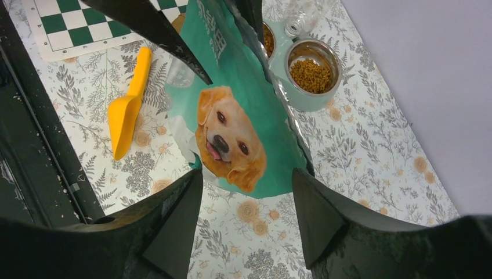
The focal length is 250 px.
Looking down the gripper's axis, how far ahead of the tips is the scoop at (123,108)?
0.239 metres
Looking down the gripper's axis, how far ahead of the tips is the dog-print bag at (231,131)?
0.085 metres
left/right distance from the fingertips to the dog-print bag at (231,131)
left 0.016 metres
The scoop at (123,108), relative to the gripper: left side or right side?
left
